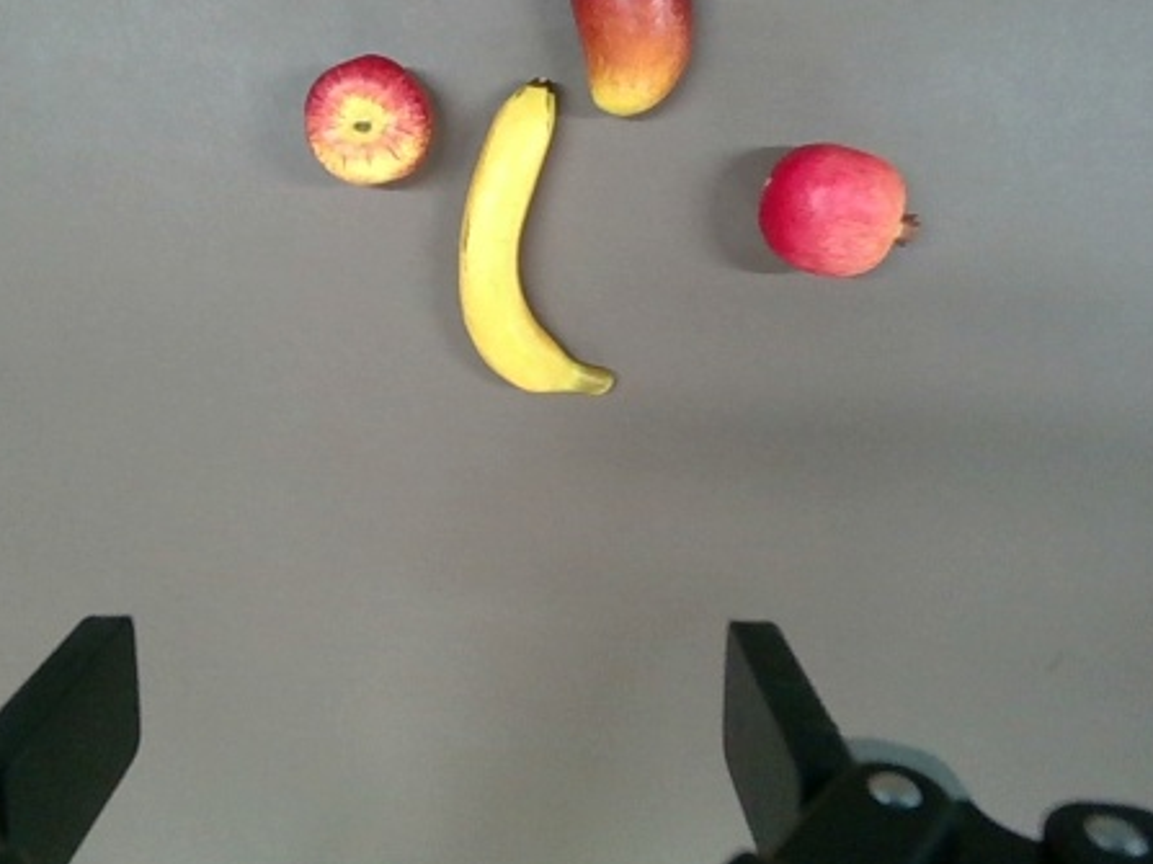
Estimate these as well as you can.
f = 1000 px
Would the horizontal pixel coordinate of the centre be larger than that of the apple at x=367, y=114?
Yes.
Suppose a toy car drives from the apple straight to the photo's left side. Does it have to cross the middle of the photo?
No.
